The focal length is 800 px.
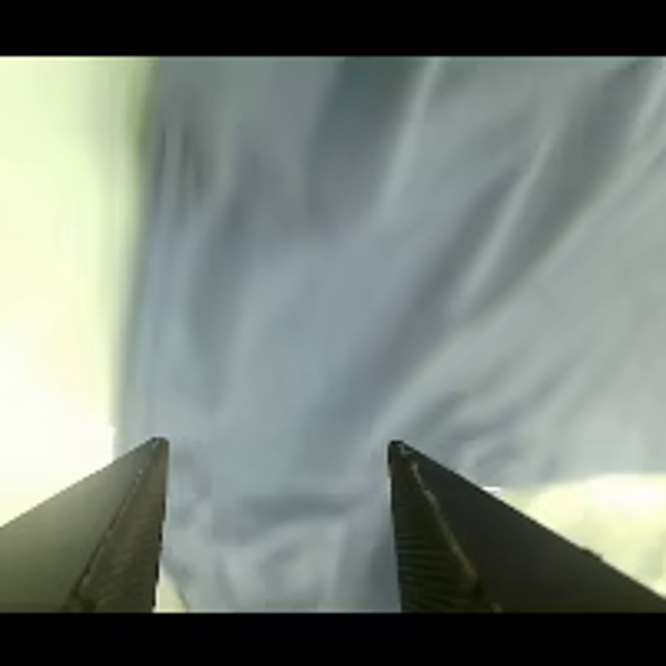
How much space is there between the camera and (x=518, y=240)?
0.349 m

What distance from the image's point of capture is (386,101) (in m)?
0.259

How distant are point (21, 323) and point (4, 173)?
4.3 cm

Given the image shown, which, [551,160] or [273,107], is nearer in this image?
[273,107]

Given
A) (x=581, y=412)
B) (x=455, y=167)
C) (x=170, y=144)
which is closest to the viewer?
(x=170, y=144)

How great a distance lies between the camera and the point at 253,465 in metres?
0.312

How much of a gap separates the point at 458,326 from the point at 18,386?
0.647ft

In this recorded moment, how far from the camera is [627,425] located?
562 millimetres

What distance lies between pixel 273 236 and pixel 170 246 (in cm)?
3.8

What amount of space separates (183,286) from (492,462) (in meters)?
0.265

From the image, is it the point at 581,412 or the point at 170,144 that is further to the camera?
the point at 581,412

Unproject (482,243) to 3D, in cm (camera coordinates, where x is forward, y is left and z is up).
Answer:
(33.3, -6.1, 3.7)

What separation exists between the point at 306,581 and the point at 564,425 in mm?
195

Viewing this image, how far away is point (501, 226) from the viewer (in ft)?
1.102

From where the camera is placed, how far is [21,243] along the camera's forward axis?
200mm

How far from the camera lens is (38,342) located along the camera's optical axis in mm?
218

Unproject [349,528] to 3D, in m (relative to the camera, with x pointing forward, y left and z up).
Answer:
(0.391, -0.008, -0.096)

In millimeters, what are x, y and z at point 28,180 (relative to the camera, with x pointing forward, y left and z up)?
(193, 75, 38)

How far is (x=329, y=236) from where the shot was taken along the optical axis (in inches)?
10.75

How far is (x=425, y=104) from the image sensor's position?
10.68 inches

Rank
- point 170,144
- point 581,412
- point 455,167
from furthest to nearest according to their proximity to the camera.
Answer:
1. point 581,412
2. point 455,167
3. point 170,144

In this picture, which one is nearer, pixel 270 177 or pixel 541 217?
pixel 270 177

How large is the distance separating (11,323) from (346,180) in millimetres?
116
